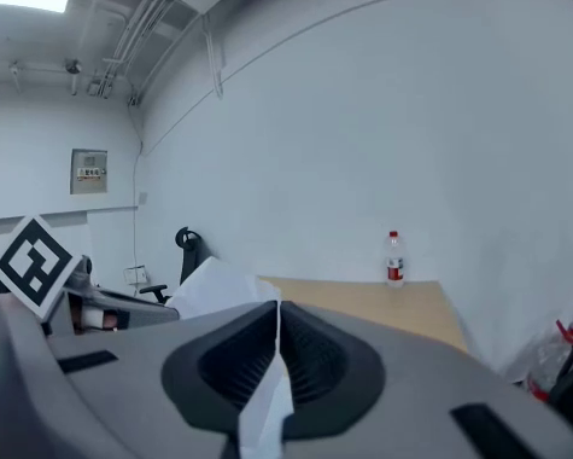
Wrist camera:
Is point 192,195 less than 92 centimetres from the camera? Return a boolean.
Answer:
False
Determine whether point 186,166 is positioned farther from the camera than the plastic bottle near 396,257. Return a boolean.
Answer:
True
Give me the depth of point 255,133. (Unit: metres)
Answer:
0.98 metres.
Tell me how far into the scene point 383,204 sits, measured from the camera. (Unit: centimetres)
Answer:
71 centimetres.
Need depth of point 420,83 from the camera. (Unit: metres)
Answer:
0.52 metres.
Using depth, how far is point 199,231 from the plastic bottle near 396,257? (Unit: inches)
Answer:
53 inches.
